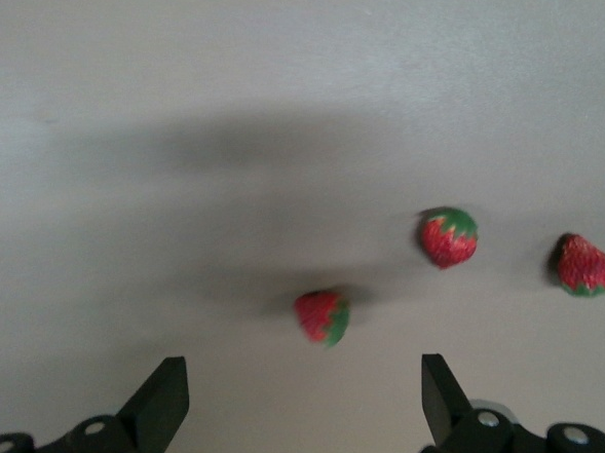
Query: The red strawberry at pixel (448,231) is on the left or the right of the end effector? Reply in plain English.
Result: Right, that's it.
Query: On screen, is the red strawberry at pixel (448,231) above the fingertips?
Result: Yes.
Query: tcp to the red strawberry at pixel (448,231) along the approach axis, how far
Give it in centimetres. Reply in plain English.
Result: Roughly 6.6 cm.
